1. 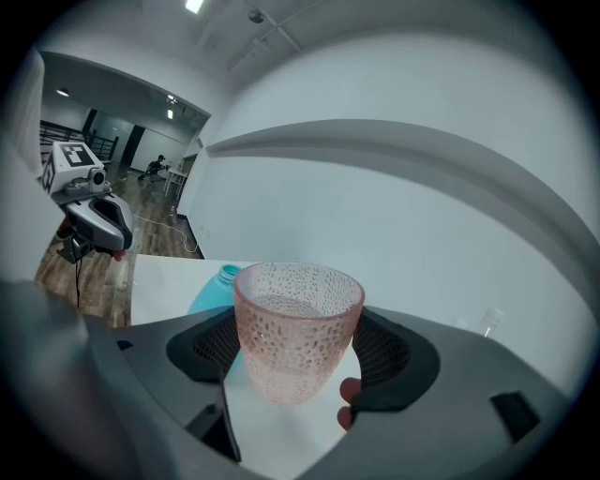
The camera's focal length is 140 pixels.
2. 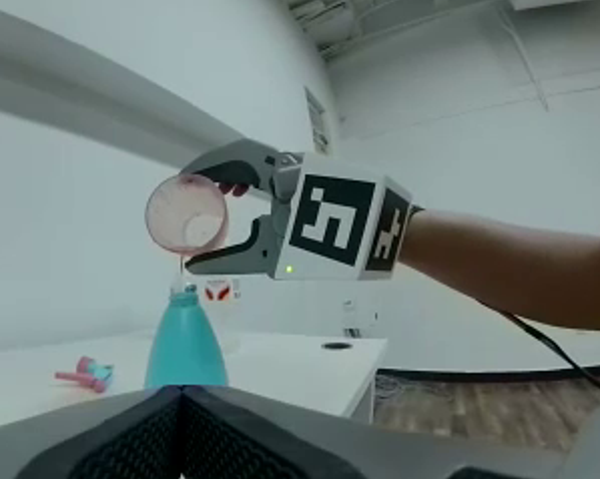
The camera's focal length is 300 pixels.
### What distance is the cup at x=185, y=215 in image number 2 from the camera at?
27.3 centimeters

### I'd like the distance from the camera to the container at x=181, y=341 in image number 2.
21.7 centimeters

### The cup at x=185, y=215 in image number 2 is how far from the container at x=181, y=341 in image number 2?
12.1 centimeters

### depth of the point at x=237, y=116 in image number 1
149.5 centimeters

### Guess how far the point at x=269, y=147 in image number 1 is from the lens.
111.0 centimeters

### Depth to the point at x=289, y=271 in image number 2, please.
21.7 centimeters

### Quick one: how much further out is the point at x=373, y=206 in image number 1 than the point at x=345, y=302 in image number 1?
47.2 centimeters

